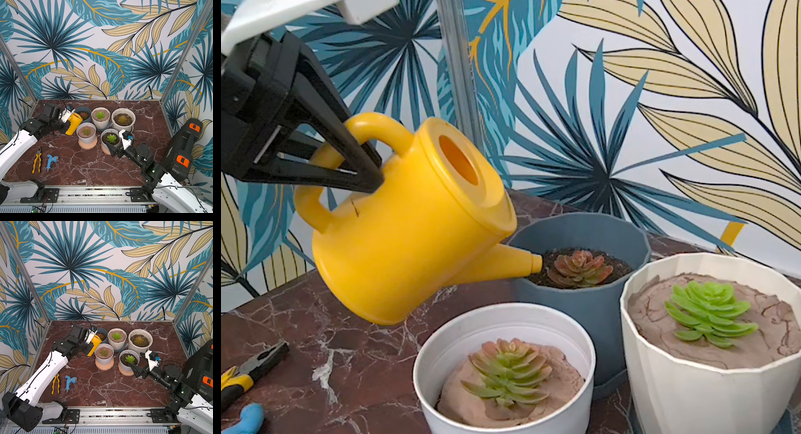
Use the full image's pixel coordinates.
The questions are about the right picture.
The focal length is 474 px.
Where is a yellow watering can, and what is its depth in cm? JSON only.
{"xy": [414, 234], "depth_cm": 31.4}
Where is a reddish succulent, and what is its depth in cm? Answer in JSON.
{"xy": [579, 267], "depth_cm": 44.7}
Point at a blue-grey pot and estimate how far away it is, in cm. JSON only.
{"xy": [604, 299], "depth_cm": 39.0}
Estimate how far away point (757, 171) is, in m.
0.598
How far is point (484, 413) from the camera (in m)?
0.339
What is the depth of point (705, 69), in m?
0.591
